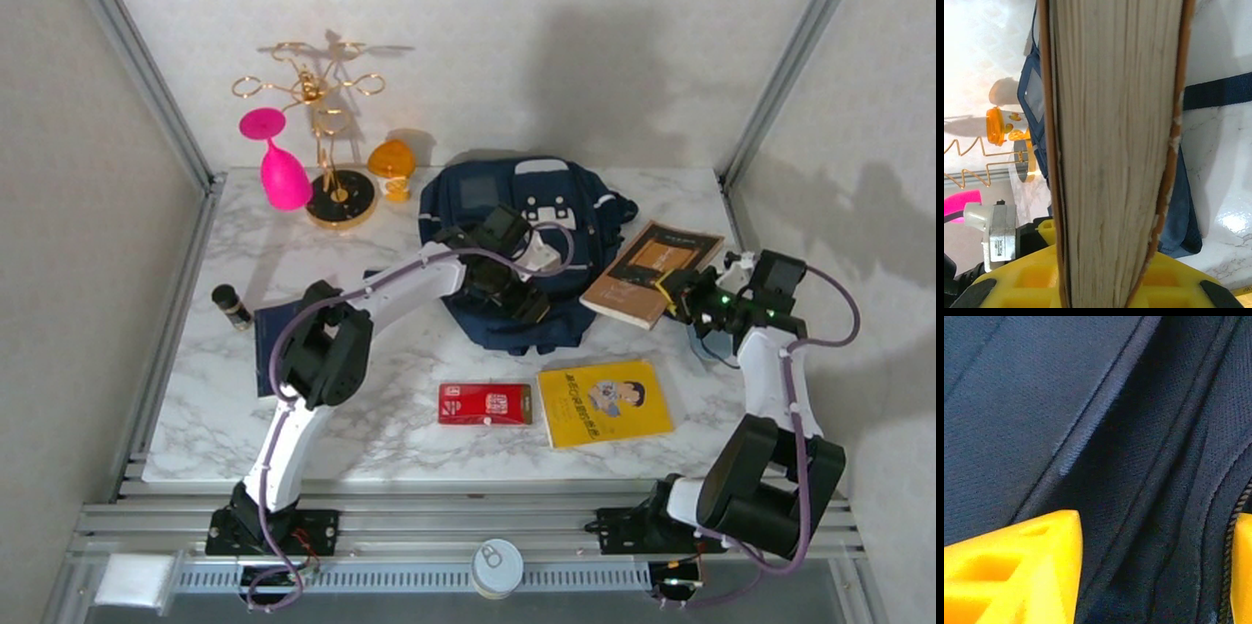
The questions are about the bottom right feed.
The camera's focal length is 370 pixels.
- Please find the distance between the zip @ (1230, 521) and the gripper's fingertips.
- Around 20 millimetres, I'd say.
